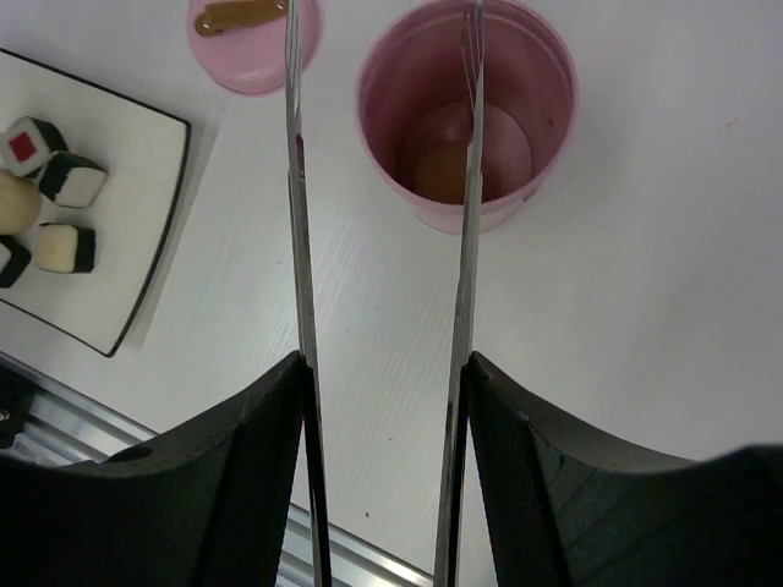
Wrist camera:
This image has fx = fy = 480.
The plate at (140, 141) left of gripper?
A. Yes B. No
A. Yes

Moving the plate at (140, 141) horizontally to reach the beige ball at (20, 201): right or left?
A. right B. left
B. left

